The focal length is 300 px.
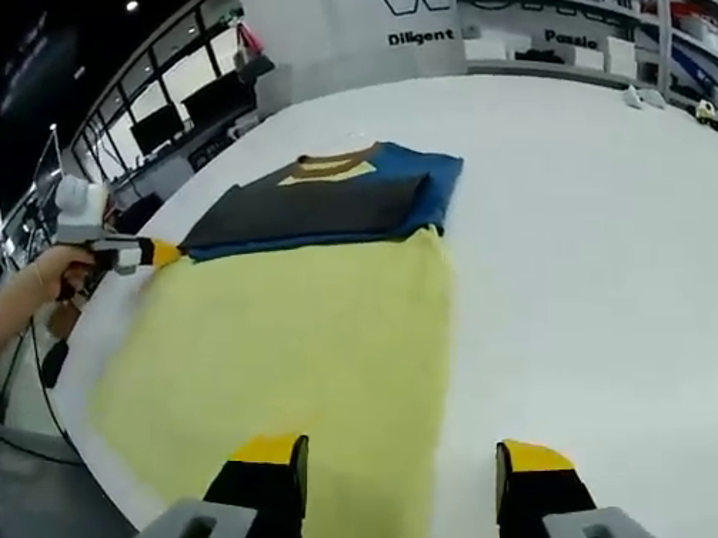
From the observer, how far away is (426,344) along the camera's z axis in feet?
0.542

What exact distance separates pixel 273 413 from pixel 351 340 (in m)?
0.067

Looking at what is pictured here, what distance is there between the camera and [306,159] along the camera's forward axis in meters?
0.434

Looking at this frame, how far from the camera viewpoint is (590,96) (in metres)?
0.507

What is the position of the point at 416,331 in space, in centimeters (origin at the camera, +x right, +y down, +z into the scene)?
(3.4, 3.7, 17.3)

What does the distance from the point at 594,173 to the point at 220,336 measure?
407 millimetres

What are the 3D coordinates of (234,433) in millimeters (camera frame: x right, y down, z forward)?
(-81, 99, 157)

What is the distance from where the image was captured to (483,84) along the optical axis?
0.653 meters

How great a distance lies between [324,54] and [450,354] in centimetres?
273.1

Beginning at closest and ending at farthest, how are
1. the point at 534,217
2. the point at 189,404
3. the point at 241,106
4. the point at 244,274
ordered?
the point at 189,404 < the point at 534,217 < the point at 244,274 < the point at 241,106

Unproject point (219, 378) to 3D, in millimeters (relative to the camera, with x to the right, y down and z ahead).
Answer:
(-104, 76, 191)

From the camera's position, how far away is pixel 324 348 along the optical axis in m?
0.184

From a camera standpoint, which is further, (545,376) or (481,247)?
(481,247)

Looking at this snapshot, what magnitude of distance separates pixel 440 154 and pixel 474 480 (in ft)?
1.073

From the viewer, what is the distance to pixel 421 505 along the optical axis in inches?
4.05

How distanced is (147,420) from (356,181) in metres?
0.314

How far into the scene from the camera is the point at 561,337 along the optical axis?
14.0cm

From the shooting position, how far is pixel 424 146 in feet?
1.239

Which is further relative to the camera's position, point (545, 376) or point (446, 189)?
point (446, 189)

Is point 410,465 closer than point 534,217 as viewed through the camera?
Yes

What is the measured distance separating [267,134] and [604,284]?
81.1 cm

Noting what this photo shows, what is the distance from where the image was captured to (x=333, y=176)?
362 millimetres

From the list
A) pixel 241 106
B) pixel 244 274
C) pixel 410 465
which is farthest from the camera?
pixel 241 106
